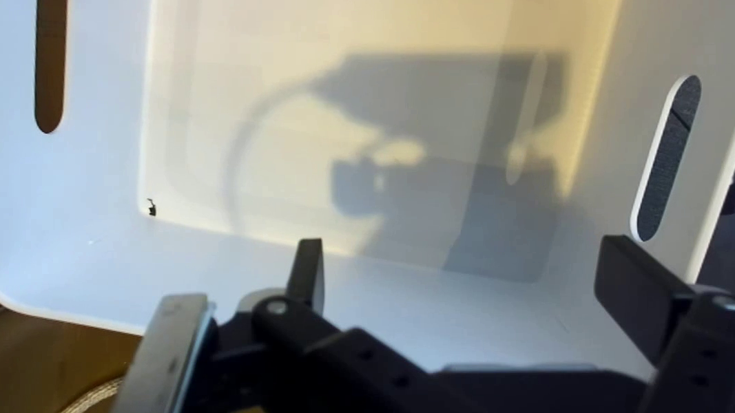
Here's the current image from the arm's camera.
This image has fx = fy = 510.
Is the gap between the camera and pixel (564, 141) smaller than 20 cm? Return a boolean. False
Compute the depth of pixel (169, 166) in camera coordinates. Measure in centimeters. ~41.8 cm
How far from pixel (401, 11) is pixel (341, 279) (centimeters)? ~21.1 cm
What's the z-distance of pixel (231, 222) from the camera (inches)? ~16.9 in
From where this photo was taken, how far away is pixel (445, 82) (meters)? ~0.396 m
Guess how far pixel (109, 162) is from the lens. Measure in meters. ~0.391 m
